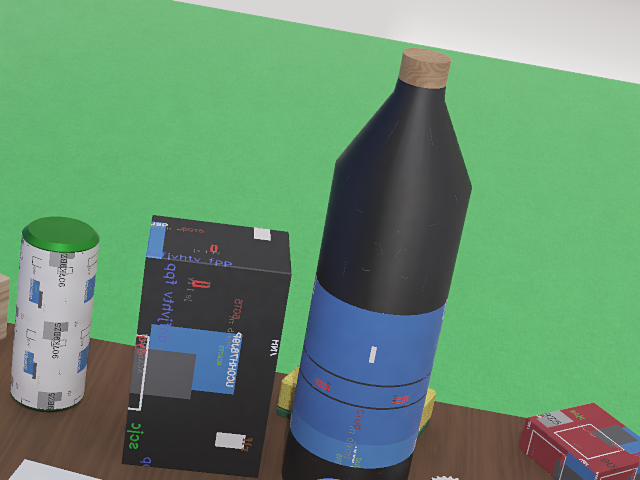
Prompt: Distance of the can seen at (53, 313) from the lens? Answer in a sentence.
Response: That's 91.1 centimeters.

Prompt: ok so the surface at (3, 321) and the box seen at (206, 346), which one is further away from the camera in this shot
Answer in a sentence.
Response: The surface at (3, 321) is deeper.

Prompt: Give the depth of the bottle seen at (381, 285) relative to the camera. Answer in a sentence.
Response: That's 82.0 centimeters.

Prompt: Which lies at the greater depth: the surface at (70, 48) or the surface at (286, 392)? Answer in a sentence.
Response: My answer is the surface at (70, 48).

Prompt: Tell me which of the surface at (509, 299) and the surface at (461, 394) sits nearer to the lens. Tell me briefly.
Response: Should be the surface at (461, 394).

